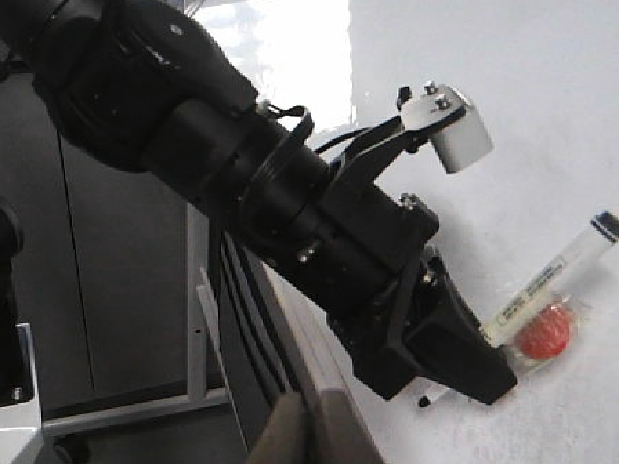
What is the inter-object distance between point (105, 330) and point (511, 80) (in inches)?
36.78

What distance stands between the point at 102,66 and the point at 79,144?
3.9 centimetres

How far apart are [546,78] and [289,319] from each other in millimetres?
224

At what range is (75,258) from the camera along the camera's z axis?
1.088m

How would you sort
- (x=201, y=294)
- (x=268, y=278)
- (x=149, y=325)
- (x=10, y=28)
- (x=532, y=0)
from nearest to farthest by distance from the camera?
(x=10, y=28) → (x=532, y=0) → (x=268, y=278) → (x=201, y=294) → (x=149, y=325)

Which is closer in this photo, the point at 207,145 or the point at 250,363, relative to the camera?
the point at 207,145

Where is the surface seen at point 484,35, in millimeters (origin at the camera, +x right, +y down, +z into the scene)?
(118, -133, 463)

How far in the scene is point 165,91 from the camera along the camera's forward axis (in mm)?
277

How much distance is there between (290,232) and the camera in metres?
0.292

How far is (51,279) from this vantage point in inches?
43.35

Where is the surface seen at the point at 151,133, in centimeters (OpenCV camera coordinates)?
(-6.6, -4.1, 28.6)

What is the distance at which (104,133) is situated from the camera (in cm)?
28.8

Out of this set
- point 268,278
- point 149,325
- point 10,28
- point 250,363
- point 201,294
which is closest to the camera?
point 10,28

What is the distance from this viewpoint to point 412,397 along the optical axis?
379 mm

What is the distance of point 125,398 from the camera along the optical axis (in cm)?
129.5

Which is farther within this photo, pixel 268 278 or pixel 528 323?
pixel 268 278

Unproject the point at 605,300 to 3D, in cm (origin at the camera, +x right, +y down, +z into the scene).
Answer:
(14.4, 3.3, 32.9)

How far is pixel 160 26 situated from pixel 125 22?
0.014m

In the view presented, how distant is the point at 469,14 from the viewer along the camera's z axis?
0.482m

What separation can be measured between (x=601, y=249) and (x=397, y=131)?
12.5cm

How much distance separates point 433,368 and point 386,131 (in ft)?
0.372

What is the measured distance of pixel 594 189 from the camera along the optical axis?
35.9 cm

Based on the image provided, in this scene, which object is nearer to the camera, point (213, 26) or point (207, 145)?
point (207, 145)
